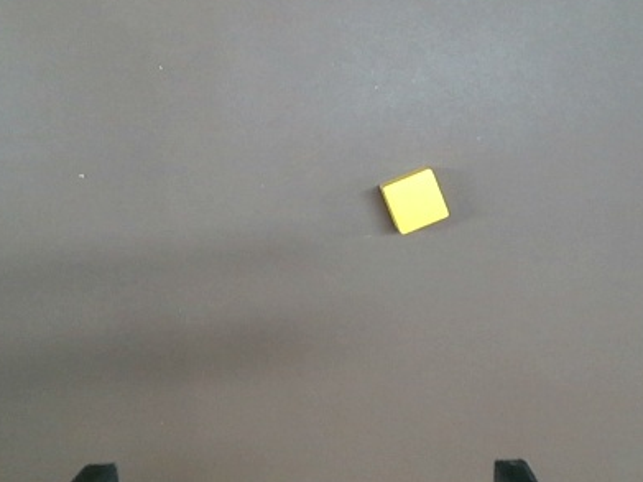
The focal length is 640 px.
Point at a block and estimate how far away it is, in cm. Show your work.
Pixel: (413, 196)
Edges: (404, 174), (425, 226)
Span in pixels = sqrt((425 - 404)**2 + (226 - 174)**2) = 56 px
True span ~ 5.4 cm
Depth = focal length * true span / span in pixels = 640 * 5.4 / 56 = 61.7 cm
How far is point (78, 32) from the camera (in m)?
0.629
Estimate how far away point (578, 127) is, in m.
0.649
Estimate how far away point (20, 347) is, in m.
0.677
